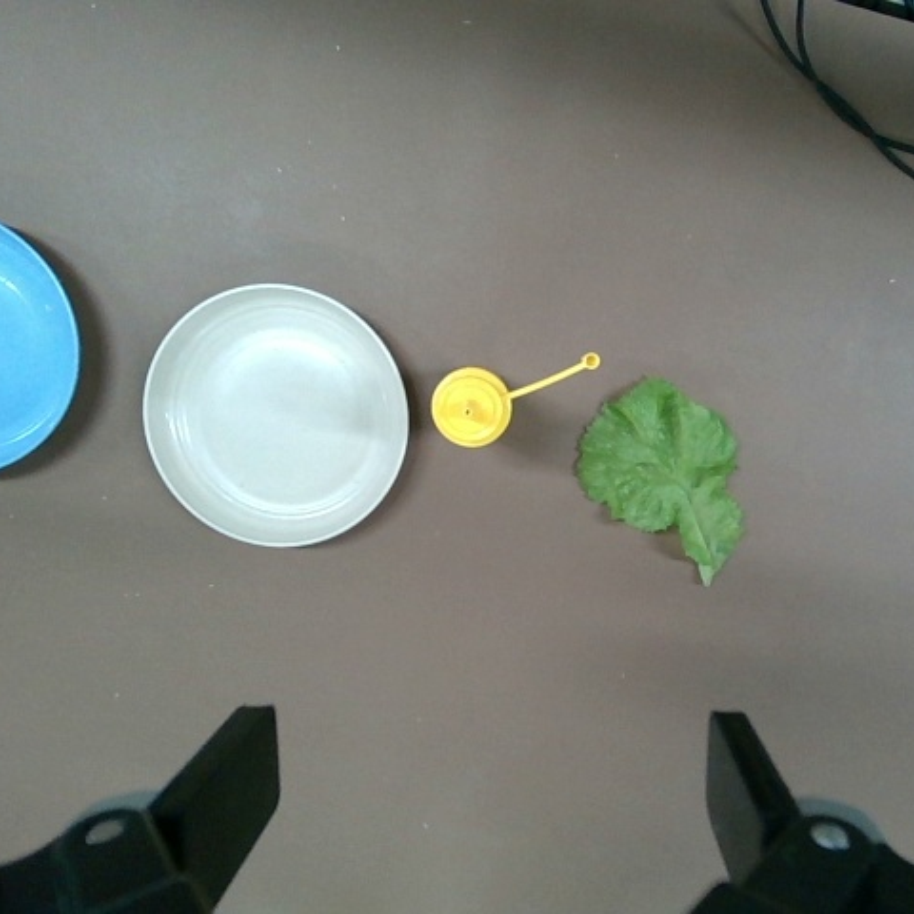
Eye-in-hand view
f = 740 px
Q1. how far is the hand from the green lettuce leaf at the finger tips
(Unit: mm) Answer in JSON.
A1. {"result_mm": 433}

